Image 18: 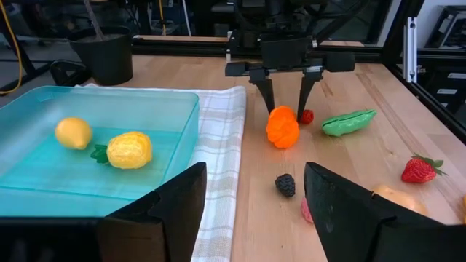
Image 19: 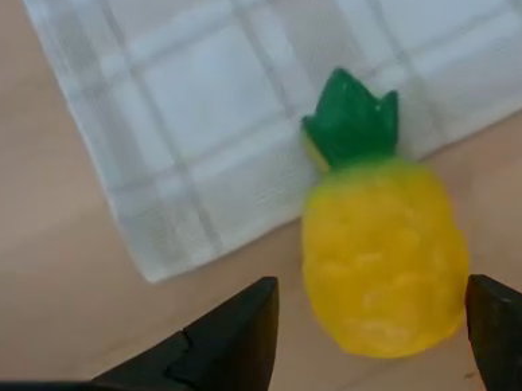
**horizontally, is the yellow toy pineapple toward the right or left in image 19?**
right

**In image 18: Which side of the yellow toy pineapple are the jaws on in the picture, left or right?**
right

